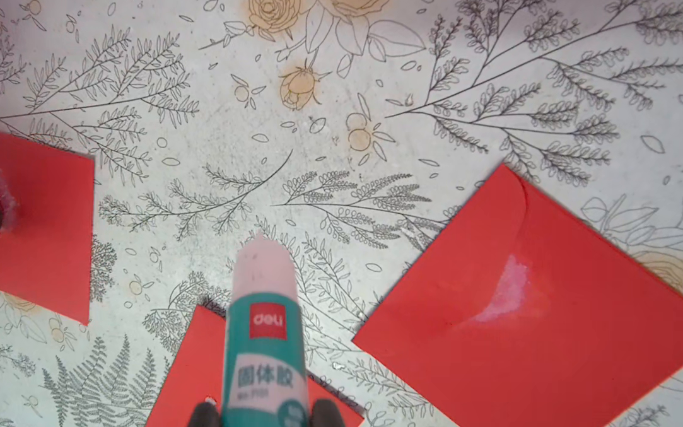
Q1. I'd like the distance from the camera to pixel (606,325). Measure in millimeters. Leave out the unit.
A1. 219

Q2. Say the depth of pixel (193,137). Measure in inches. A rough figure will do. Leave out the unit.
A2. 9

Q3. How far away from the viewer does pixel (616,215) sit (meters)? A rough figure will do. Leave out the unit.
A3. 0.21

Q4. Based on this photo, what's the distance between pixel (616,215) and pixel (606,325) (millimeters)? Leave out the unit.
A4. 47

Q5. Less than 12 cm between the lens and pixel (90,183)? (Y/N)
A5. N

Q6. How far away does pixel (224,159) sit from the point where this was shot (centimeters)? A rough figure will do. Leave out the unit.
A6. 22

